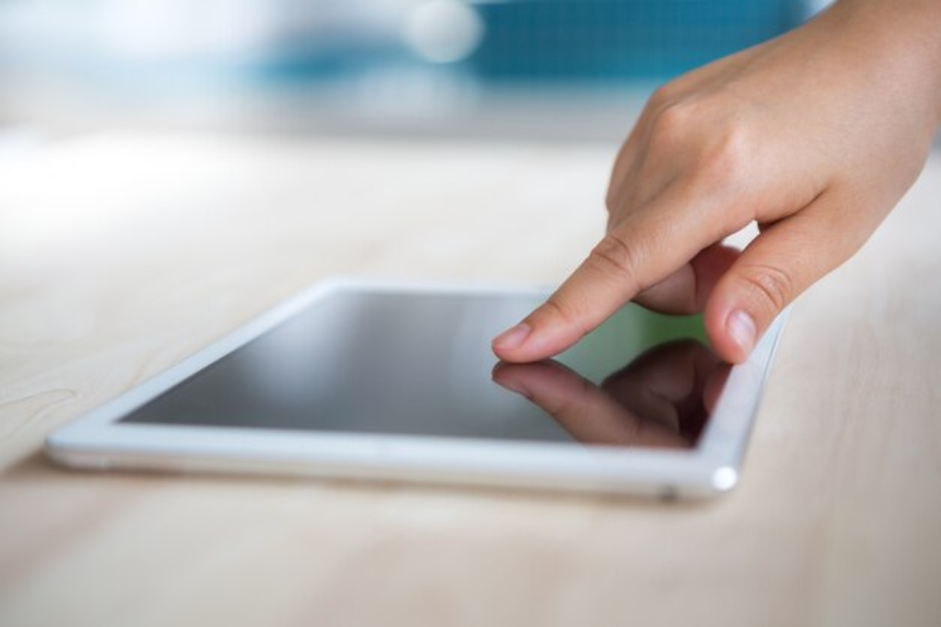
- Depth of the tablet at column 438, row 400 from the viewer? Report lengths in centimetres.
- It's 50.8cm away.
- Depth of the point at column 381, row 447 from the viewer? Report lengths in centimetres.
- It's 46.7cm away.
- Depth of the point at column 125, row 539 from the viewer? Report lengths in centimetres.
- It's 44.2cm away.
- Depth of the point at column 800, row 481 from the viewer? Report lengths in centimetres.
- It's 46.9cm away.
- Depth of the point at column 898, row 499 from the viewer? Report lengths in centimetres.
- It's 45.9cm away.
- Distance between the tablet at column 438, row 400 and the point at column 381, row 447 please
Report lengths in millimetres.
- I get 45mm.
